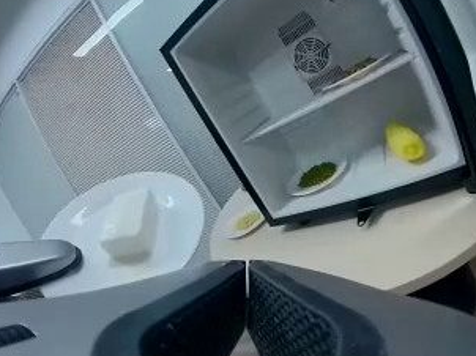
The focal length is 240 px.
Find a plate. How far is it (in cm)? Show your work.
Pixel: (295, 191)
Edge pixels: (288, 190), (346, 161)
Apparent size = sqrt((346 - 288)**2 + (190 - 161)**2) = 65 px
True size ~ 14.1 cm
Depth = focal length * true size / apparent size = 240 * 14.1 / 65 = 52.1 cm
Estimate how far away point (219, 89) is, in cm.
50.0
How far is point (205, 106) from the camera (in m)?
0.453
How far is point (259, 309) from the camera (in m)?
0.093
